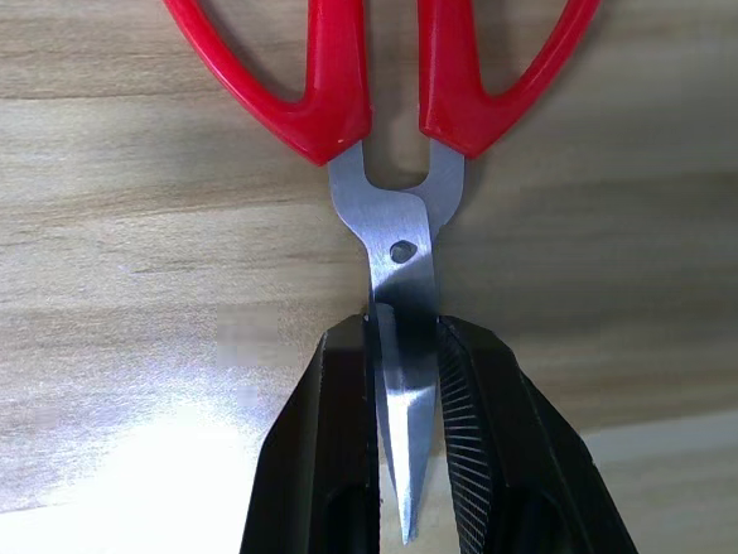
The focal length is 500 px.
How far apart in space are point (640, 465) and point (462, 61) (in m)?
0.11

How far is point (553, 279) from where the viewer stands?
11.0 cm

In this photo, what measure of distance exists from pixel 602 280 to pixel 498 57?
55 millimetres

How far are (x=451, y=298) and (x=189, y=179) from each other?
2.32 inches

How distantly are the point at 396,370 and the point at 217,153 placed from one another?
0.187ft

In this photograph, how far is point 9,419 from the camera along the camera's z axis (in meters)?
0.10

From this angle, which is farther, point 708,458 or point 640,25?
point 708,458

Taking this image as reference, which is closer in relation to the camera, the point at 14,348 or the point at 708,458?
the point at 14,348

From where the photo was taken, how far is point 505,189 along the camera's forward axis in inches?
4.03

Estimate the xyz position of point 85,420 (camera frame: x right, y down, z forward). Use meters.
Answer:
(-0.061, 0.031, 0.104)

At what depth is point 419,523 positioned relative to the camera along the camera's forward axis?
4.44 inches

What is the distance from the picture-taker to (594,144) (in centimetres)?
10.8

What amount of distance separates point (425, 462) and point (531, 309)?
0.134ft

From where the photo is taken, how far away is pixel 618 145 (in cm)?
11.0

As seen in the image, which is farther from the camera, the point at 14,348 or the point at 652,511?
the point at 652,511

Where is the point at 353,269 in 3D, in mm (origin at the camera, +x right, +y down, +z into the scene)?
(-3, -1, 102)

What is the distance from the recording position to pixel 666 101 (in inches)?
4.30

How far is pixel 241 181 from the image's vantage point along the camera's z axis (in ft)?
0.33

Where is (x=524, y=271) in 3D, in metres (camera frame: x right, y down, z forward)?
(0.033, -0.001, 0.108)

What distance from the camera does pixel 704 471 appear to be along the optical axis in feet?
0.42

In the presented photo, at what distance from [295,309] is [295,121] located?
38 millimetres
